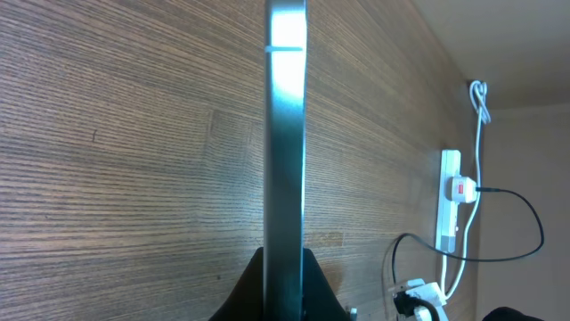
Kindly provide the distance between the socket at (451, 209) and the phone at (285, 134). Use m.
0.614 m

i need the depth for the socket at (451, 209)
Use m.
0.567 m

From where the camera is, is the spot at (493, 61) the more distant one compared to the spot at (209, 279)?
yes

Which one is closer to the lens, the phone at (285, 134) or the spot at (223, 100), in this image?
the phone at (285, 134)

